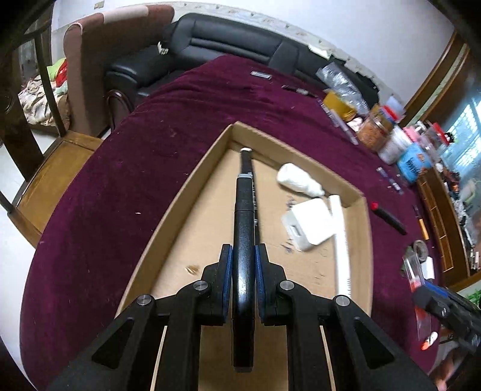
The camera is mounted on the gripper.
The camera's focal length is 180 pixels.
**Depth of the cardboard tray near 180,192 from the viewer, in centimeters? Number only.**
13.4

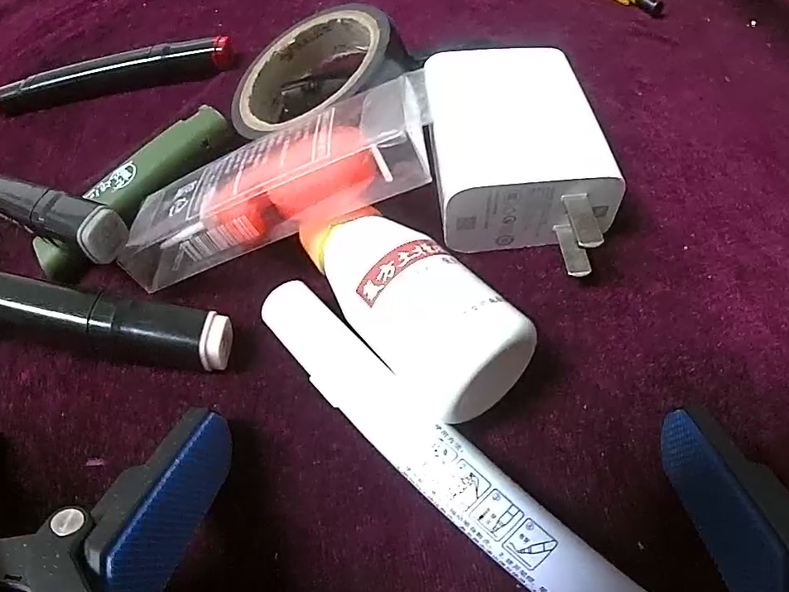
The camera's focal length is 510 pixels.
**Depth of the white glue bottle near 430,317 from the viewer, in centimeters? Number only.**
9.8

